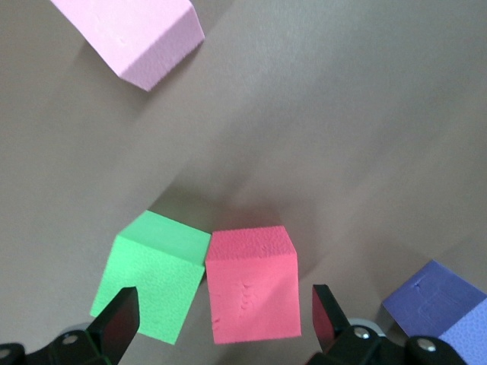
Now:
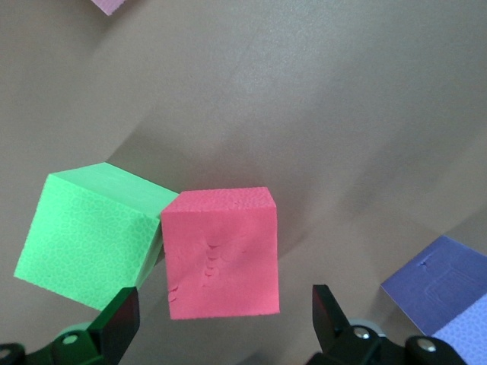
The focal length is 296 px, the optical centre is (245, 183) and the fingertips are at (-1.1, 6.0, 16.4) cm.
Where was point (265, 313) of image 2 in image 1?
[289, 336]
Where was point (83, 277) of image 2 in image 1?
[144, 314]
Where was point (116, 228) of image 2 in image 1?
[170, 275]
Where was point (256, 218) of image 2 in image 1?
[281, 263]
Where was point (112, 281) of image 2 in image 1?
[168, 317]
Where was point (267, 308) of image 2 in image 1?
[291, 332]
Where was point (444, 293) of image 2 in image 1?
[433, 312]
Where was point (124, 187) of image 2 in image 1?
[170, 237]
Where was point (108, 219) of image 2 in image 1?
[164, 269]
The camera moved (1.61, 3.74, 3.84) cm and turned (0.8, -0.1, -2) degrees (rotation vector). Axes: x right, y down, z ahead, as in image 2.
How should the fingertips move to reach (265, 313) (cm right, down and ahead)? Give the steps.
Match in image 1: (289, 336)
Lens distortion: small
Corrected for the turn = (289, 336) rotated by (-0.8, 0.1, 2) degrees = (284, 343)
Shift in y = 343 - 313 = 30 px
Pixels from centre = 343 - 183 = 160 px
Depth = (focal length * move down - pixels from centre * move ahead) / shift = (296 * 3.74 - 160 * 3.84) / 30 = (1107.04 - 614.4) / 30 = 492.64 / 30 = 16.4 cm
Right of the camera = (x - centre x) * depth / focal length = (265 - 245) * 16.4 / 296 = 1.1 cm
Down from the camera = (y - centre y) * depth / focal length = (313 - 183) * 16.4 / 296 = 7.2 cm
Offset = (right, down, depth) - fingertips = (1.1, 7.2, 16.4) - (-1.1, 6.0, 16.4) = (2.2, 1.2, 0.0) cm
Between the fingers? maybe
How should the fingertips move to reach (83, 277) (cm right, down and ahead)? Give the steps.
Match in image 1: (144, 314)
Lens distortion: small
Corrected for the turn = (144, 314) rotated by (-0.8, 0.1, 2) degrees = (139, 315)
Shift in x = 139 - 83 = 56 px
Pixels from centre = 139 - 245 = -106 px
Depth = (focal length * move right - pixels from centre * move ahead) / shift = (296 * 1.61 - (-106) * 3.84) / 56 = (476.56 - (-407.04)) / 56 = 883.6 / 56 = 15.8 cm
Right of the camera: about -8.8 cm
Down from the camera: about 5.1 cm
Offset = (right, down, depth) - fingertips = (-8.8, 5.1, 15.8) - (-1.1, 6.0, 16.4) = (-7.7, -0.9, -0.6) cm
Between the fingers? no
